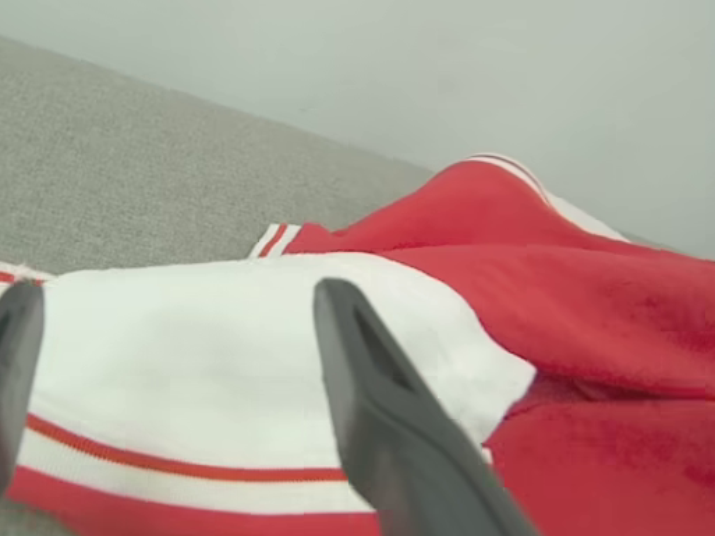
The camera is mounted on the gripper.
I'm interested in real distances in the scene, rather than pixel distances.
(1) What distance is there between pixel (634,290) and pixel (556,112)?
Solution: ~42.5 cm
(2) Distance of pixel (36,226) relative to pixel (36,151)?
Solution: ~5.1 cm
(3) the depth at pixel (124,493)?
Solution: ~15.7 cm
